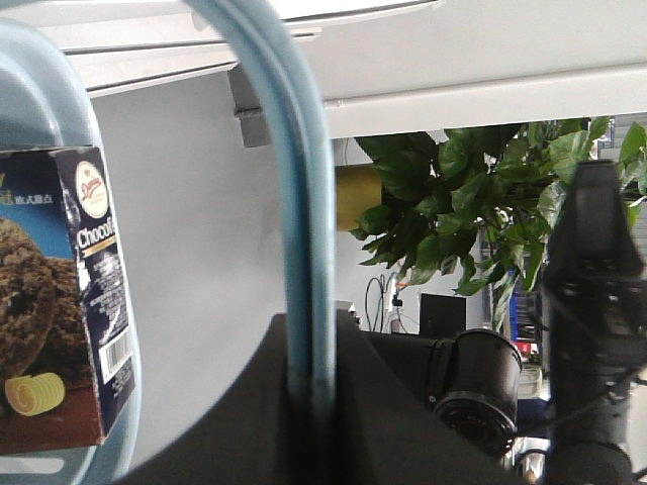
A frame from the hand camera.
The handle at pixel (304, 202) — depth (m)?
0.09 meters
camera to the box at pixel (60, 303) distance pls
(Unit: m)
0.20 meters
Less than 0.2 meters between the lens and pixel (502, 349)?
no
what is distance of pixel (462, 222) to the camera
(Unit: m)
1.71 meters
